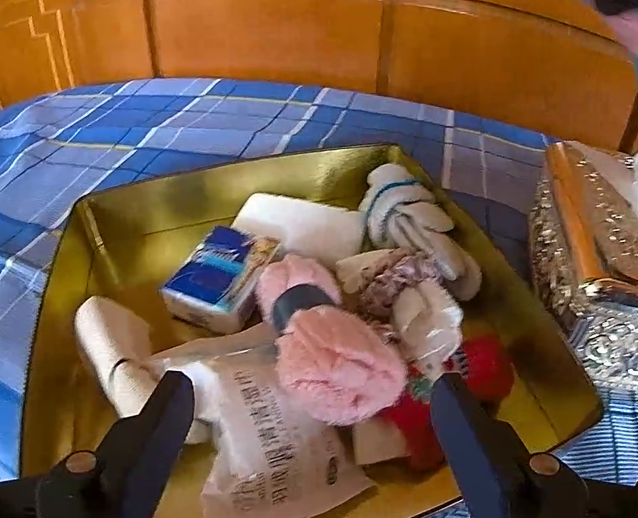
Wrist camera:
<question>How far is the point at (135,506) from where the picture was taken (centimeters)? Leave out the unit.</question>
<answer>7</answer>
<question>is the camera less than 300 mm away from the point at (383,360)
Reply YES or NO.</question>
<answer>YES</answer>
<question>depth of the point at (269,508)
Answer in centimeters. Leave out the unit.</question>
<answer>16</answer>
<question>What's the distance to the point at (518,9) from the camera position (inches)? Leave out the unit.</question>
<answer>17</answer>
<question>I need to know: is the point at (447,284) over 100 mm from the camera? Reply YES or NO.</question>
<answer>YES</answer>
